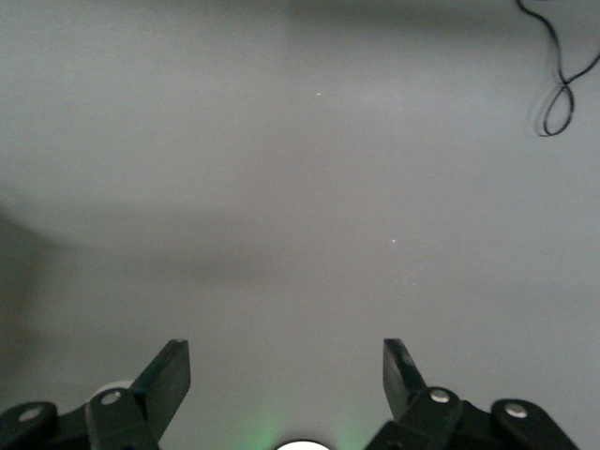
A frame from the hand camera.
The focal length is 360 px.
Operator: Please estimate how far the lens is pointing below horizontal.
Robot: 74 degrees
